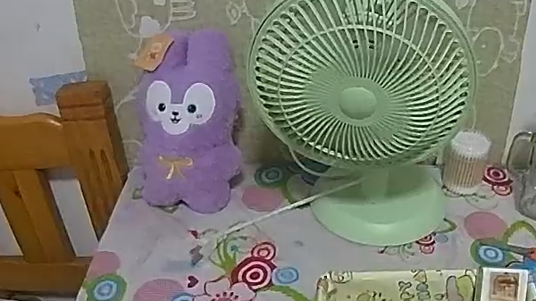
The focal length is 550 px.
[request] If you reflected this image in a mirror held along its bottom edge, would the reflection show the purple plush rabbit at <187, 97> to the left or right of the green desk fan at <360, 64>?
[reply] left
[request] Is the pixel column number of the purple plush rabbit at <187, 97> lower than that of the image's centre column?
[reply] yes
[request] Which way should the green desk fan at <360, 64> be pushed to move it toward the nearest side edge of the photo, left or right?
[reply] right
